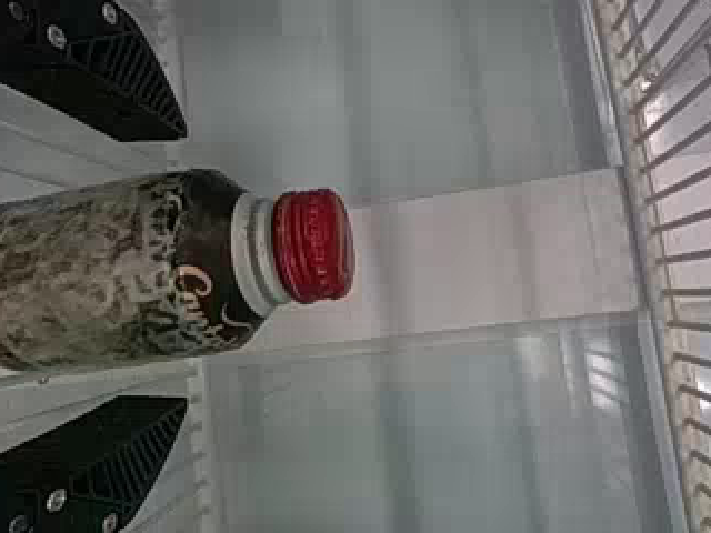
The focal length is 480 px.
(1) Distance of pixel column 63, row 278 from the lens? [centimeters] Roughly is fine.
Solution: 15 cm
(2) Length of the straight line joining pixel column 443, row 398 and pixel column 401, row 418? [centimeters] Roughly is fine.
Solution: 3 cm
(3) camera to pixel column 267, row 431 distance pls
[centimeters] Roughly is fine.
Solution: 33 cm
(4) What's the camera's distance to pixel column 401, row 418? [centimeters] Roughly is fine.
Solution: 31 cm
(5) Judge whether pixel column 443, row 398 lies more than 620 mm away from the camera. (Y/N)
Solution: N
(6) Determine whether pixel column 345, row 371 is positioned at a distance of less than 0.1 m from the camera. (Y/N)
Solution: N
